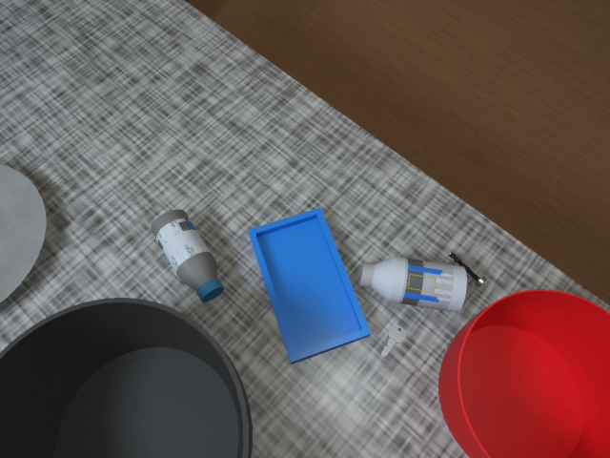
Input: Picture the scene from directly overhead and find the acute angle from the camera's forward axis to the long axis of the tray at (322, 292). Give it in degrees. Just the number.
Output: 19
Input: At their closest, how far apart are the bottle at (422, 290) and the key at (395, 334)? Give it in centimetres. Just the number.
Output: 3
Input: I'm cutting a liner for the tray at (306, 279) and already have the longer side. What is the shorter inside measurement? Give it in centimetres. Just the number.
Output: 8
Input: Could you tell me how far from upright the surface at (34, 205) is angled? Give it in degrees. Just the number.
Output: 67
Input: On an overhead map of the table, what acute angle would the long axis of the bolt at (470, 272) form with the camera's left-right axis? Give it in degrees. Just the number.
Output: 48
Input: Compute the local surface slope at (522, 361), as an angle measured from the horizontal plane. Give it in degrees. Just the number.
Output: 0
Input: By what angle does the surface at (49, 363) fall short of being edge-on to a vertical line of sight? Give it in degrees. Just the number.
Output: 8
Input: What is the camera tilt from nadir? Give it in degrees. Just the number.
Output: 23
